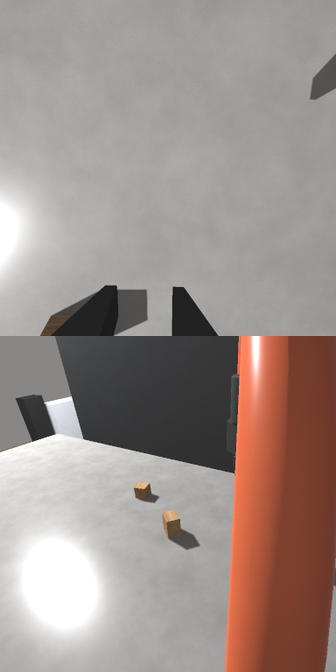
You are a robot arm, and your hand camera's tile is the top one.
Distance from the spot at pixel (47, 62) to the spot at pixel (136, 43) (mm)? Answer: around 65 millimeters
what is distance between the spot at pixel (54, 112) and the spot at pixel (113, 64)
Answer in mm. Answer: around 56 millimeters
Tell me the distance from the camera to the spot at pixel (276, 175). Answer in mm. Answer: around 207 millimeters
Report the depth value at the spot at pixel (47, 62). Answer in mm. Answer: around 187 millimeters
